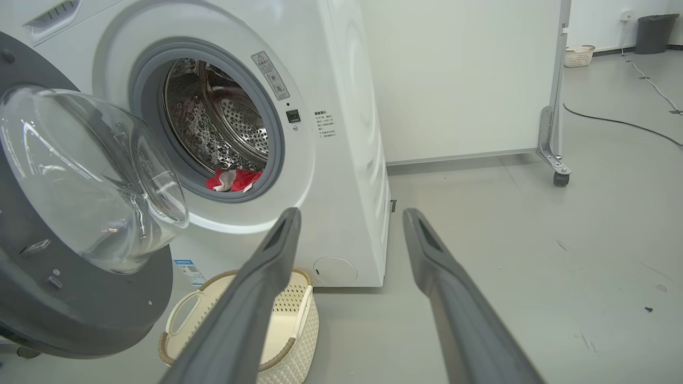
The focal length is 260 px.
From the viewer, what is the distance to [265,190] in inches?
22.41

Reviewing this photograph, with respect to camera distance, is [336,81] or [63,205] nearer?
[63,205]

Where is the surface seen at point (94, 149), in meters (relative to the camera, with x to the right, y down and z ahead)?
(-0.323, -0.080, 0.332)

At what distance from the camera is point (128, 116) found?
426 mm

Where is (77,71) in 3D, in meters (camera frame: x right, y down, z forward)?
(-0.506, -0.267, 0.478)

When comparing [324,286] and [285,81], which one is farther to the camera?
[324,286]

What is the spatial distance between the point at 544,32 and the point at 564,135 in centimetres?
60.7

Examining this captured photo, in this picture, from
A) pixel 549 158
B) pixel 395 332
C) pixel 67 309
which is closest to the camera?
pixel 67 309

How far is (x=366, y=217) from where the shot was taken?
54.6cm

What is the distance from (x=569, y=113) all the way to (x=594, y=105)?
160mm

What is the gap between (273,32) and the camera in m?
0.39

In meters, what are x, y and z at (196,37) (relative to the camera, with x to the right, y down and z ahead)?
(-0.242, -0.291, 0.431)

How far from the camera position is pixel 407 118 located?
0.98 meters

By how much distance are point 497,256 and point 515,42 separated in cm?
66.9

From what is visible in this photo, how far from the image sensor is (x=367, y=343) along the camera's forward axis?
0.57 metres

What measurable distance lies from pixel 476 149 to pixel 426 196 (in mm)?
266

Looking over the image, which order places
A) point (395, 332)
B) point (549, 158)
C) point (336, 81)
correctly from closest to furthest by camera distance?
point (336, 81) → point (395, 332) → point (549, 158)

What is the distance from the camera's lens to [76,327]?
0.829 feet

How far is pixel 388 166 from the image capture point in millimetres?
1206

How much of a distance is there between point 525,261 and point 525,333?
0.692 feet

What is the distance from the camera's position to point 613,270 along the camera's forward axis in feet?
1.89

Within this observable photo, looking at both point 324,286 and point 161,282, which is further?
point 324,286

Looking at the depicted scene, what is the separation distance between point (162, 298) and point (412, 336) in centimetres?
48.5
